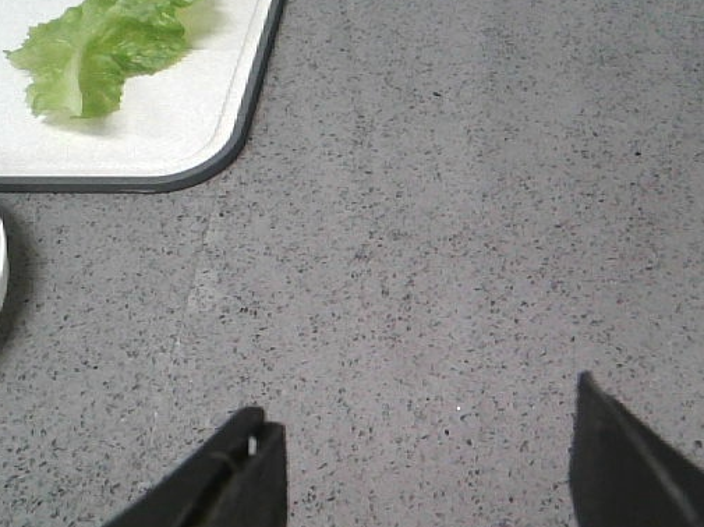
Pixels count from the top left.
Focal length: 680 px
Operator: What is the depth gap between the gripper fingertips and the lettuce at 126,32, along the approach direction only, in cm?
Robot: 37.1 cm
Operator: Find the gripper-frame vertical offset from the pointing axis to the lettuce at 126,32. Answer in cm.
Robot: 5.4 cm up
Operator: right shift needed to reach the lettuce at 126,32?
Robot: no
